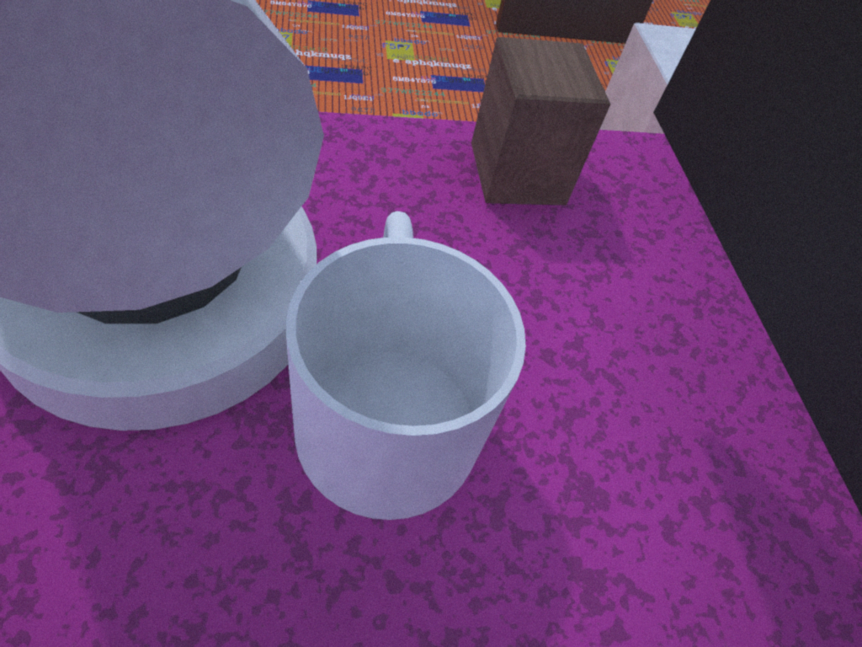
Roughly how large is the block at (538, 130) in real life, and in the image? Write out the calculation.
Real size ≈ 8.8 cm
Opposite edges: (521, 203), (560, 41)
Size in pixels = sqrt((560 - 521)^2 + (203 - 41)^2) = 167 px
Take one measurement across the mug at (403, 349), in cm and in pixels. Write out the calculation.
Real size ≈ 10.6 cm
Opposite edges: (313, 485), (467, 255)
Size in pixels = sqrt((467 - 313)^2 + (485 - 255)^2) = 277 px
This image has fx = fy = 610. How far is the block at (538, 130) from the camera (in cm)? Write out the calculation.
Depth = focal length * real size / size in pixels = 610 * 8.8 / 167 = 32.1 cm
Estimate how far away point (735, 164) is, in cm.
18.2
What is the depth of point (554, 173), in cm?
33.8
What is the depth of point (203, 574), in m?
0.217
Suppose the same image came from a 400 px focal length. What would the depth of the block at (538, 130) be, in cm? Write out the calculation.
Depth = focal length * real size / size in pixels = 400 * 8.8 / 167 = 21.1 cm
